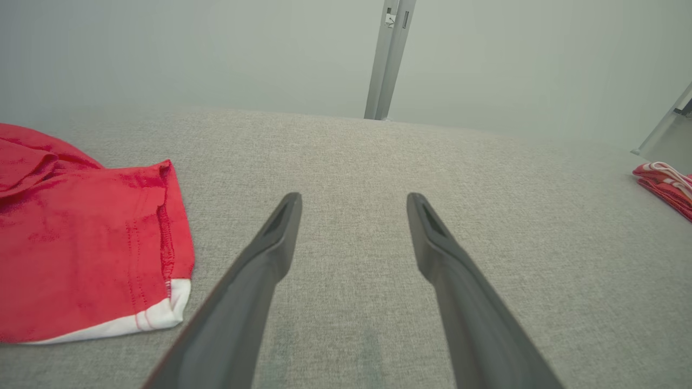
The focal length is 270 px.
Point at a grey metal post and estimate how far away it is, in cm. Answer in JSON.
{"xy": [386, 59], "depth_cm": 63.9}
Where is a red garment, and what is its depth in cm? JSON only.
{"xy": [70, 233], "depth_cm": 16.2}
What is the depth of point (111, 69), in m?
0.574
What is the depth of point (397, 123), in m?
0.409
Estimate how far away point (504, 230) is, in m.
0.227
